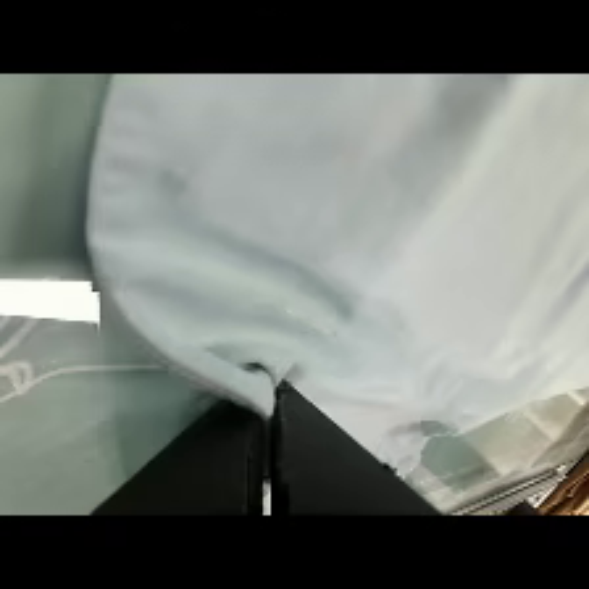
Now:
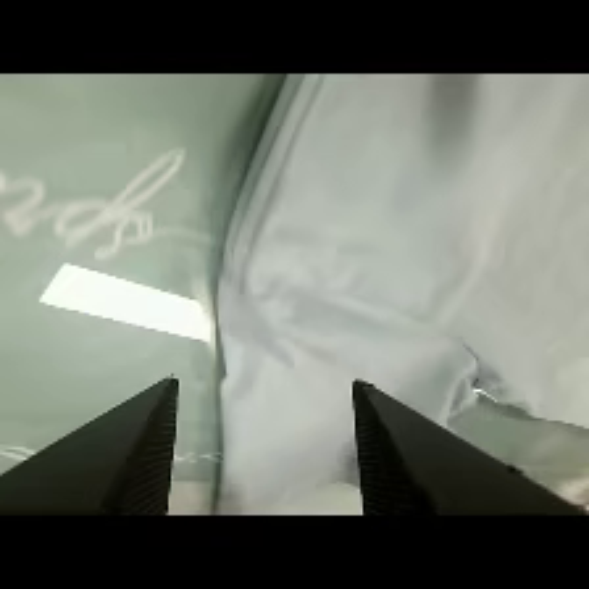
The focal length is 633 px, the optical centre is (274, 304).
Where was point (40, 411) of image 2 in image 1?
out of view
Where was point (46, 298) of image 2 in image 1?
out of view
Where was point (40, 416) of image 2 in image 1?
out of view
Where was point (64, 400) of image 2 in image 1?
out of view
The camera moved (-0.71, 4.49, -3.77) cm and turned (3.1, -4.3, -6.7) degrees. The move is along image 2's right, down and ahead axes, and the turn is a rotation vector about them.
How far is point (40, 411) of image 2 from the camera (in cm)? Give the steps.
In image 1: out of view, so can't triangulate
Estimated depth: about 24.5 cm
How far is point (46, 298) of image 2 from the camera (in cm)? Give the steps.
In image 1: out of view, so can't triangulate
Estimated depth: about 21.2 cm
